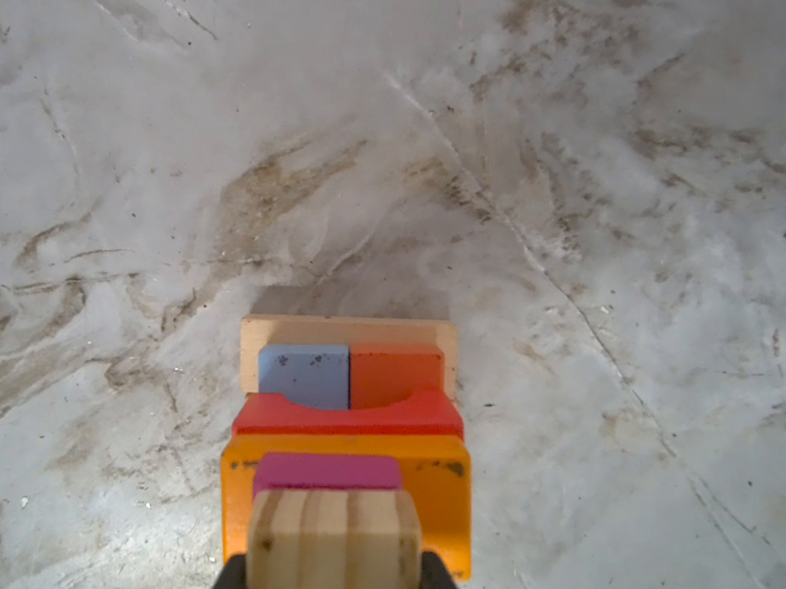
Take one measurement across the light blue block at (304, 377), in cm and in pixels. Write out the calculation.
Actual size ≈ 2.9 cm
Endpoints: (258, 377), (350, 377)
Apparent size = 350 − 258 = 92 px
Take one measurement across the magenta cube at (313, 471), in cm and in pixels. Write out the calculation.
Actual size ≈ 3.1 cm
Endpoints: (254, 474), (398, 468)
Apparent size = √((398 − 254)² + (474 − 468)²) = 144 px
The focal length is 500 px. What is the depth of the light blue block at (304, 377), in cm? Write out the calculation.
Distance from the camera = focal length × actual size ÷ apparent size = 500 × 2.9 ÷ 92 = 15.8 cm
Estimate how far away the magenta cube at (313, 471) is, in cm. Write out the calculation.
Distance from the camera = focal length × actual size ÷ apparent size = 500 × 3.1 ÷ 144 = 10.8 cm
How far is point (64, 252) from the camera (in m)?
0.187
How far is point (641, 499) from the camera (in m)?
0.186
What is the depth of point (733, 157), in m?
0.177
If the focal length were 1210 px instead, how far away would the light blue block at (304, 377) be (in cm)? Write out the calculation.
Distance from the camera = focal length × actual size ÷ apparent size = 1210 × 2.9 ÷ 92 = 38.1 cm
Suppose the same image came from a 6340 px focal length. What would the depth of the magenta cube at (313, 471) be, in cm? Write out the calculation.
Distance from the camera = focal length × actual size ÷ apparent size = 6340 × 3.1 ÷ 144 = 136.5 cm
